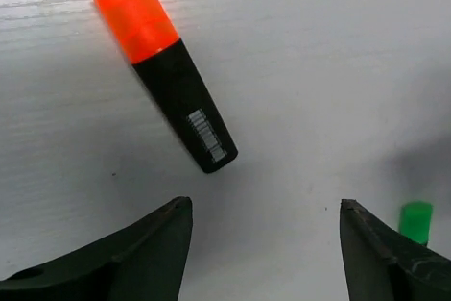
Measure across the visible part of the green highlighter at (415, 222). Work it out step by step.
True span ~ 2.5 cm
Edge pixels: (399, 220), (429, 224)
Span in pixels = sqrt((429 - 399)**2 + (224 - 220)**2) = 30 px
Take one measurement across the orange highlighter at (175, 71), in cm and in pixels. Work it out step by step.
True span ~ 2.7 cm
Edge pixels: (147, 88), (193, 62)
Span in pixels = sqrt((193 - 147)**2 + (88 - 62)**2) = 53 px
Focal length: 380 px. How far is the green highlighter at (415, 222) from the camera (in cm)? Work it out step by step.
Depth = focal length * true span / span in pixels = 380 * 2.5 / 30 = 31.7 cm
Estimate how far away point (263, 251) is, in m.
0.267
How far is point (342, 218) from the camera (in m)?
0.144
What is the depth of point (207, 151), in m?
0.212
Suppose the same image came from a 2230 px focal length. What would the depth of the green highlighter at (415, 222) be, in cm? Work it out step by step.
Depth = focal length * true span / span in pixels = 2230 * 2.5 / 30 = 185.8 cm
